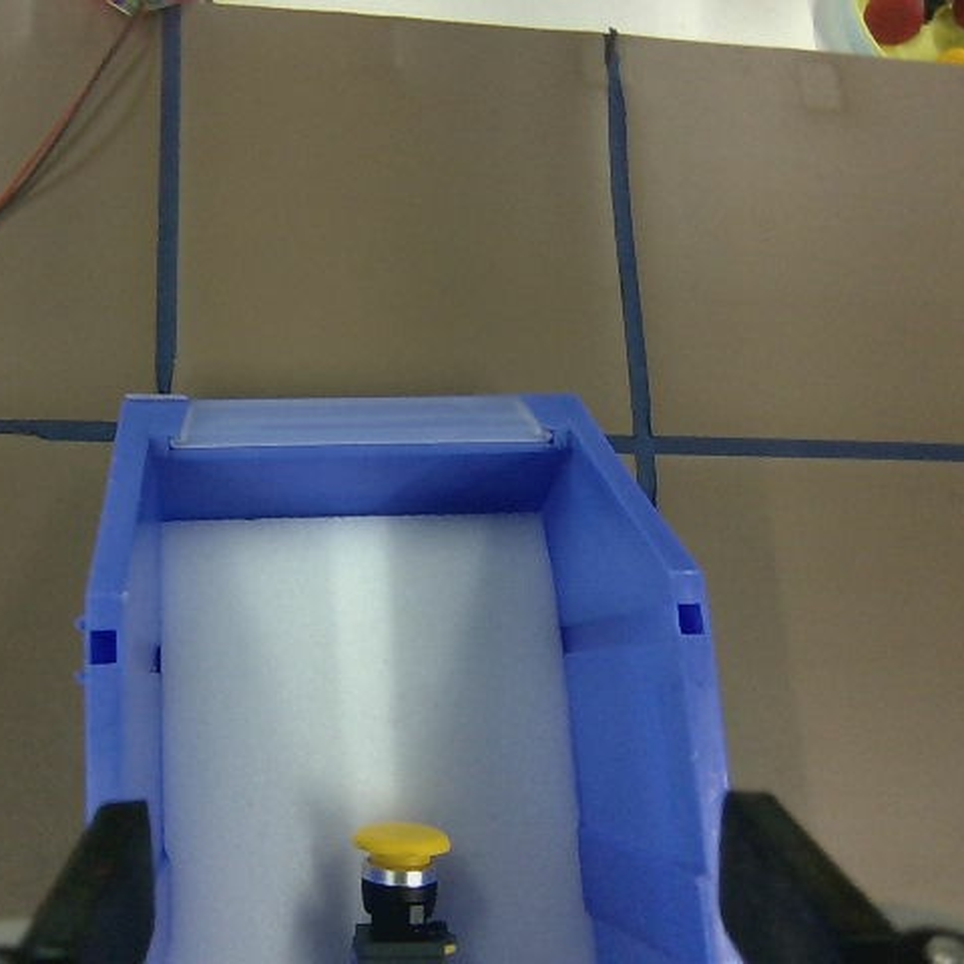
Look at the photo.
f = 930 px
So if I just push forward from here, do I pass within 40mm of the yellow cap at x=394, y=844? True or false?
False
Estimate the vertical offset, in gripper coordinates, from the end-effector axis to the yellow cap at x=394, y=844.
101mm down
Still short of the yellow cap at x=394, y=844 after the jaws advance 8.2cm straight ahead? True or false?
True
